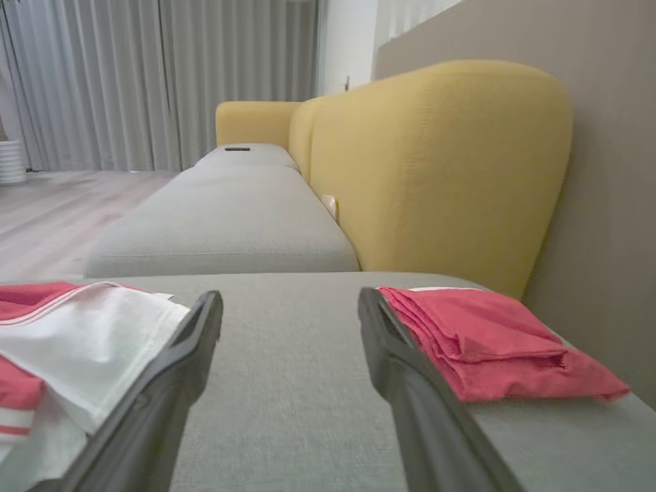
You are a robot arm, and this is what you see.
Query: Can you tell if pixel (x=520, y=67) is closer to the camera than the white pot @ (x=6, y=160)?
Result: Yes
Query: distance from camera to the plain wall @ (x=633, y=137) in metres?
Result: 0.551 m
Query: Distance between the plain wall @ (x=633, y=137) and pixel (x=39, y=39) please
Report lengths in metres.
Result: 4.424 m
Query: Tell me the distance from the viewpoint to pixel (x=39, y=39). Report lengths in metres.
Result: 2.963 m
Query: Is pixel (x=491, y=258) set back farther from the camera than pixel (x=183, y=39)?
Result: No
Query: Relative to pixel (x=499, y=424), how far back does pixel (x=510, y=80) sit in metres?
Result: 0.323 m
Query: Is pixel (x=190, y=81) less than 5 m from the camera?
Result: Yes
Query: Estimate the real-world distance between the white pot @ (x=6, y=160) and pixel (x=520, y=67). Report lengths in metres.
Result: 3.658 m
